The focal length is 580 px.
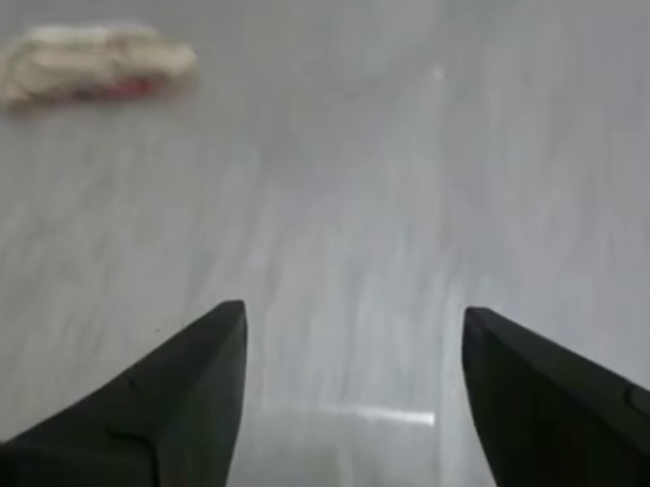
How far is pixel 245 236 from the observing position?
20.8cm

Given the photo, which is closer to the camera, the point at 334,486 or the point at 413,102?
the point at 334,486

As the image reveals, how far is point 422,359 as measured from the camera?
19.5 cm

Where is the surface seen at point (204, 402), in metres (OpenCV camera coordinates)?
(-0.015, 0.020, 0.074)

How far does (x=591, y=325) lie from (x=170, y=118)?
17.3cm

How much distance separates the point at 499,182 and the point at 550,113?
0.136 feet

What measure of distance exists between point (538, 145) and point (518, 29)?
2.34 inches

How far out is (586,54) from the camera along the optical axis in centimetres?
25.0

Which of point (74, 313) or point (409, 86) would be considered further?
point (409, 86)

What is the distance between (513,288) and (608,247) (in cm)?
4.1

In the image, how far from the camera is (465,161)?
226 mm

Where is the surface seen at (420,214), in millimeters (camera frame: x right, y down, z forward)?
(35, -11, 216)

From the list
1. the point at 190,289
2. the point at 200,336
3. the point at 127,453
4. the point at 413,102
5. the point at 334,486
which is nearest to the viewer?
the point at 127,453

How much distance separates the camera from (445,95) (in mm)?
238

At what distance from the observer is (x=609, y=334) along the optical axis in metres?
0.20

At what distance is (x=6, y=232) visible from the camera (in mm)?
204

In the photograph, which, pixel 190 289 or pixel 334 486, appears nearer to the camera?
pixel 334 486

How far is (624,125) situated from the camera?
23.6 cm

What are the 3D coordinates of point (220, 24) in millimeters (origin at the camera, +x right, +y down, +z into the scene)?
(-45, -95, 246)

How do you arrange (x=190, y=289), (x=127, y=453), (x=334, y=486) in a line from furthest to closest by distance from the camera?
(x=190, y=289), (x=334, y=486), (x=127, y=453)

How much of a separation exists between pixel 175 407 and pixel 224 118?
0.18m

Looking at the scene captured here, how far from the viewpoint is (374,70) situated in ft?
0.79

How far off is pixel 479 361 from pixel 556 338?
0.12 metres
